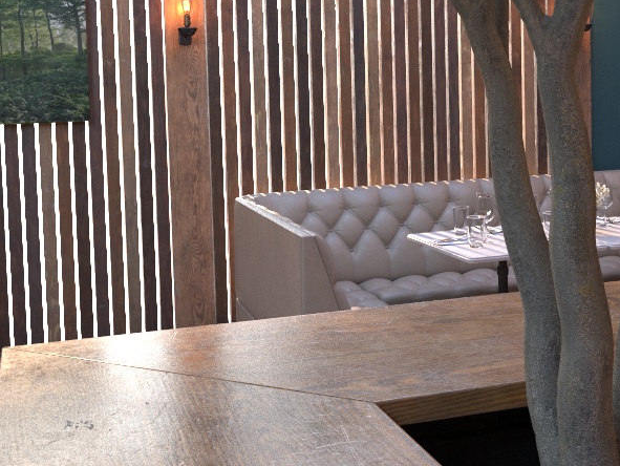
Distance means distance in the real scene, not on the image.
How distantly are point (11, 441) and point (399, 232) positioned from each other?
454 cm

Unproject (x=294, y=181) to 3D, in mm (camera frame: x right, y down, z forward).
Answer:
(-101, -336, 5974)

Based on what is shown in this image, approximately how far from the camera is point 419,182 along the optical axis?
622 cm

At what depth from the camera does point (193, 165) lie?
5768mm

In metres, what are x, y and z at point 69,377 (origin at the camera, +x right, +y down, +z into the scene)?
(-0.46, 0.28, 1.85)

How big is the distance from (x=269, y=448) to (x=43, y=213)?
4394 millimetres

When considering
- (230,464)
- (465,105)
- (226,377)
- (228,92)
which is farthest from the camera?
(465,105)

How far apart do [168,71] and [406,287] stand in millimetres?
1948

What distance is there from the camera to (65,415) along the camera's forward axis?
5.40 feet

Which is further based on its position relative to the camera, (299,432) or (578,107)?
(299,432)

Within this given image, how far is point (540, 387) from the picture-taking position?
1497mm

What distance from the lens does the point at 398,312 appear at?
7.40 feet

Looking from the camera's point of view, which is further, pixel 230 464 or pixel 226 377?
pixel 226 377

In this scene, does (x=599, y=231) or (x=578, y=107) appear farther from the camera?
(x=599, y=231)

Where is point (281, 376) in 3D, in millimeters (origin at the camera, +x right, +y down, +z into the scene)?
(-53, 270, 1810)

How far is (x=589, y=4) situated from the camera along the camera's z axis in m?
1.22

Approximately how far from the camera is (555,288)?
137 centimetres

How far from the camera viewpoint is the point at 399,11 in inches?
236

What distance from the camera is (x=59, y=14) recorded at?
5.35 m

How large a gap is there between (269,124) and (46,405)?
4.32 m

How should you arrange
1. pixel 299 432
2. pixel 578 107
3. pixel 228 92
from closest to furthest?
pixel 578 107, pixel 299 432, pixel 228 92

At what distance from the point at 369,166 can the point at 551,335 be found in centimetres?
468

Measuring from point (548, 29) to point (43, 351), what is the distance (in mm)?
1306
